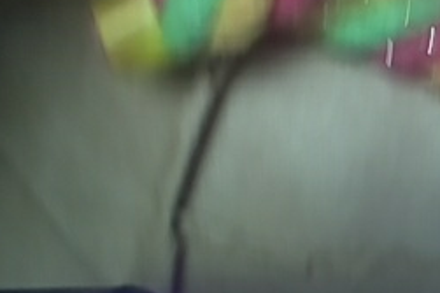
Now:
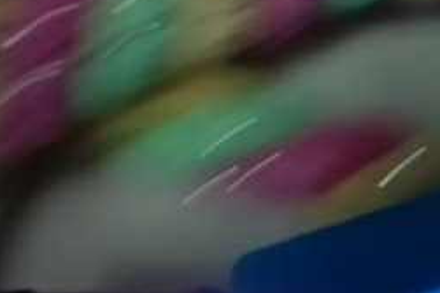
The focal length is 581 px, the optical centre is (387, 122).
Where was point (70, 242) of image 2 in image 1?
[280, 111]
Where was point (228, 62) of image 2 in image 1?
out of view
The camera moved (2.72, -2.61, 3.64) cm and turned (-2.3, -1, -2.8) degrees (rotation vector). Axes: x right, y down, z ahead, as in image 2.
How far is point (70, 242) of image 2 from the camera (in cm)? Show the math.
In image 1: (280, 111)
Lens distortion: too large to triangulate
Estimated depth ~ 8.4 cm
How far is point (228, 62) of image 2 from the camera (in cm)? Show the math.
In image 1: out of view, so can't triangulate
Estimated depth ~ 7.4 cm
